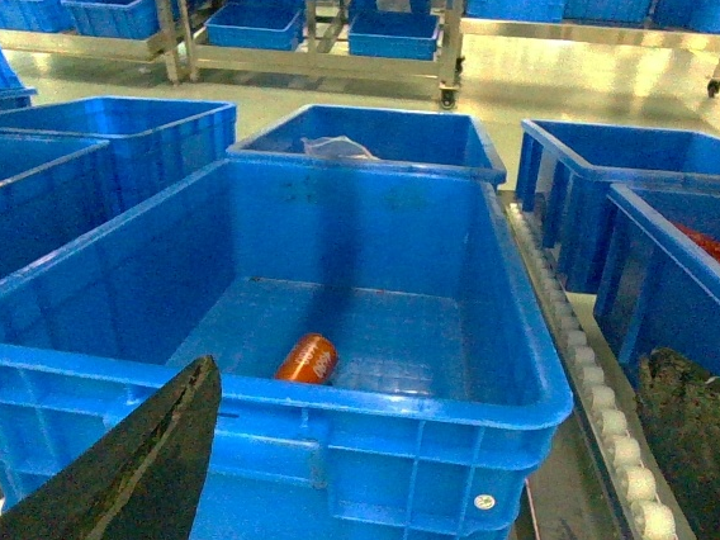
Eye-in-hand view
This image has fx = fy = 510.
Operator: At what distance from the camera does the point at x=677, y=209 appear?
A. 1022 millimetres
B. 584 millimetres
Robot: B
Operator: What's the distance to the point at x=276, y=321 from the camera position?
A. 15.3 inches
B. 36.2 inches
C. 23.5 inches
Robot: C
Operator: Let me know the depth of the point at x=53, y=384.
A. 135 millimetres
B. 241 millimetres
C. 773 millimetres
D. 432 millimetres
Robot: B
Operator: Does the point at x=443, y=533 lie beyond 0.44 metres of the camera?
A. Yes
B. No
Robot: B
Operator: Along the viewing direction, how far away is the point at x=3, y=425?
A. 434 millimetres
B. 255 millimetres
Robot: B
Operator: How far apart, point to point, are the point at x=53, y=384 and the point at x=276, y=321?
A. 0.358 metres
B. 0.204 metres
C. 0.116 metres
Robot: A
